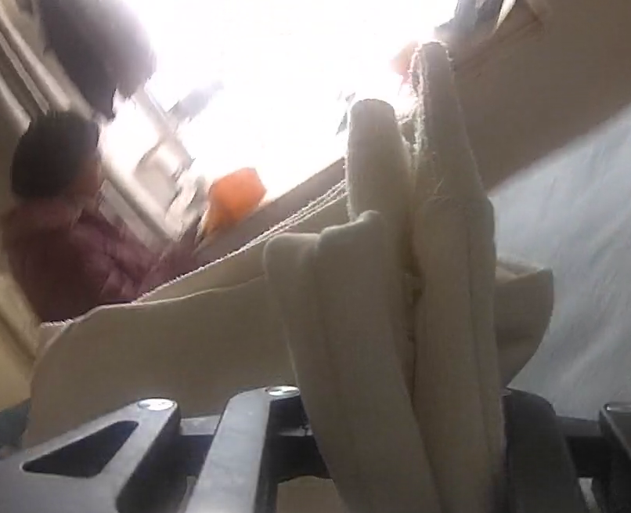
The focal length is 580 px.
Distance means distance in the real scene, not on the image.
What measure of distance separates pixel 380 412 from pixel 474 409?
0.56 inches

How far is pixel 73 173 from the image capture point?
1239 mm

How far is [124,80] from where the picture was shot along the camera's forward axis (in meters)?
2.458

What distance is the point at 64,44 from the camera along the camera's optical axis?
2.367 m

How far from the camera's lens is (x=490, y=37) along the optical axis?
5.391 ft

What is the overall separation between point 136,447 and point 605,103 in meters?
1.781

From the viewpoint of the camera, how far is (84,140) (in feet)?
4.146

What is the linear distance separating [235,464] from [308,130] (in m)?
2.591

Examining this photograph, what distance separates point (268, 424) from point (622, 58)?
1.755 meters

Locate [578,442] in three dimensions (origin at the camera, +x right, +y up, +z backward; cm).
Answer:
(3.9, -2.9, -8.0)

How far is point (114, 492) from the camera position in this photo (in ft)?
0.224

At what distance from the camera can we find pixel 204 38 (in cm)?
262.0

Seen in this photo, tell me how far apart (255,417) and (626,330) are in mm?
510

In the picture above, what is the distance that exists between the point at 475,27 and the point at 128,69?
1.524m

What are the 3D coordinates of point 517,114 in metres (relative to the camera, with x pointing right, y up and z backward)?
(0.598, 0.427, -1.659)

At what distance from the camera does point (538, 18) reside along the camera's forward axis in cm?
154.3

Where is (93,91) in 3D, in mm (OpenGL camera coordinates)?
(-1003, 719, -2426)

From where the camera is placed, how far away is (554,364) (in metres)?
0.539
